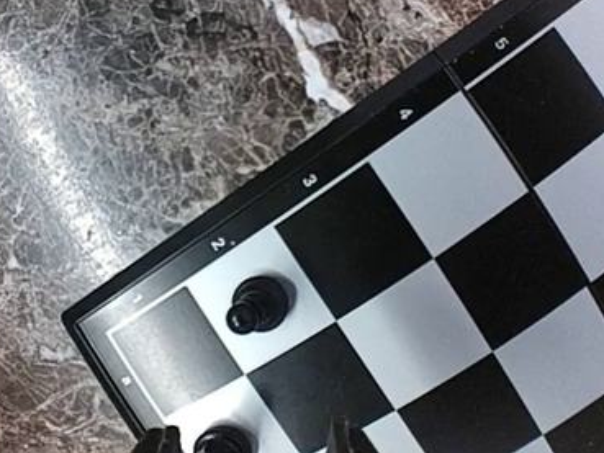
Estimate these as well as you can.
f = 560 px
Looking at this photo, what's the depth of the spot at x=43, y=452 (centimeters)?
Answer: 19.6
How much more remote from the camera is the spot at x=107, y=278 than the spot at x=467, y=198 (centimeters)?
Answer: 3.8
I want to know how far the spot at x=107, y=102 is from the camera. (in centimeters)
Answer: 17.8
